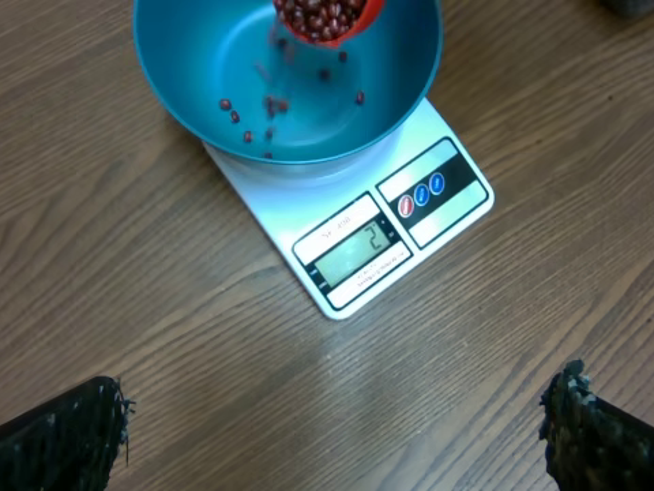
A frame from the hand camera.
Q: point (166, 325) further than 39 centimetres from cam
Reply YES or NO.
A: NO
